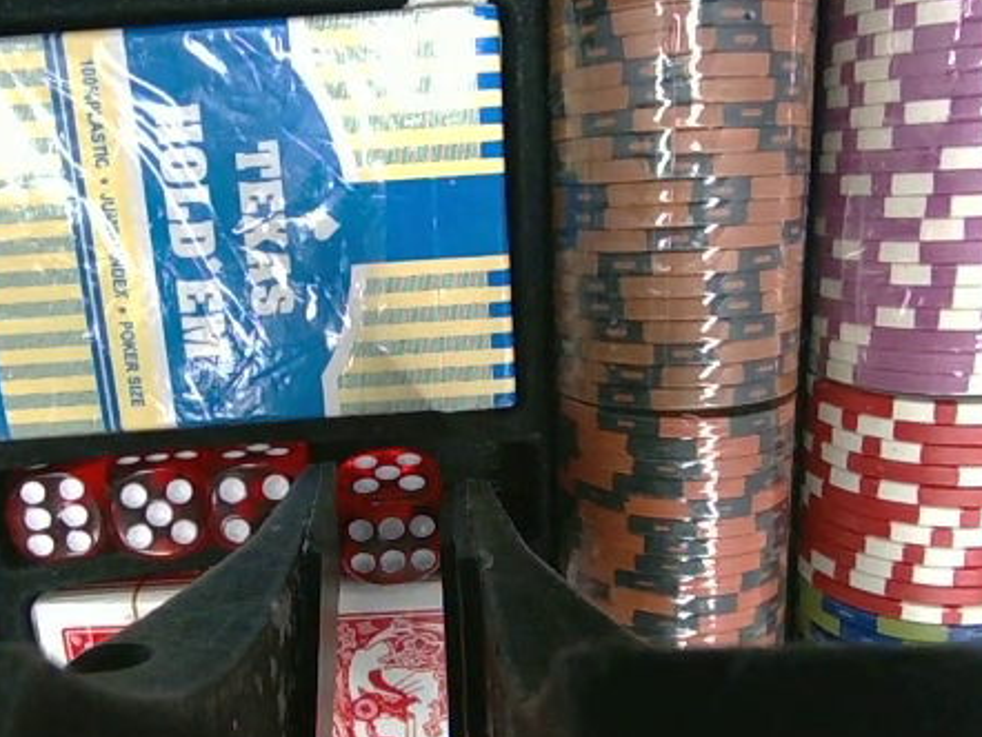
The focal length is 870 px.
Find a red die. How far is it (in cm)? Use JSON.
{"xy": [52, 507], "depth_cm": 15.3}
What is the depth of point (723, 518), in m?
0.13
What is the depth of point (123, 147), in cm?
13.7
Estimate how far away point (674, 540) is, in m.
0.14
